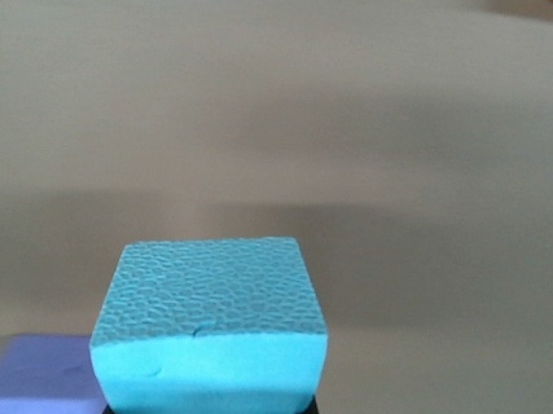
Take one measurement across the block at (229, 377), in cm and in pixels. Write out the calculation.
Real span ≈ 5.6 cm
Opposite edges: (100, 382), (320, 374)
Span in pixels = √((320 - 100)² + (382 - 374)²) = 220 px
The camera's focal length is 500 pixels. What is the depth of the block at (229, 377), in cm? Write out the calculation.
Depth = focal length · real span / span in pixels = 500 · 5.6 / 220 = 12.7 cm
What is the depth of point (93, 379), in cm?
27.5
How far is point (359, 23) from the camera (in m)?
0.248
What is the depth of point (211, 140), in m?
0.268
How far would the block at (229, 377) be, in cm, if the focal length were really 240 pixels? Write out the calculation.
Depth = focal length · real span / span in pixels = 240 · 5.6 / 220 = 6.1 cm
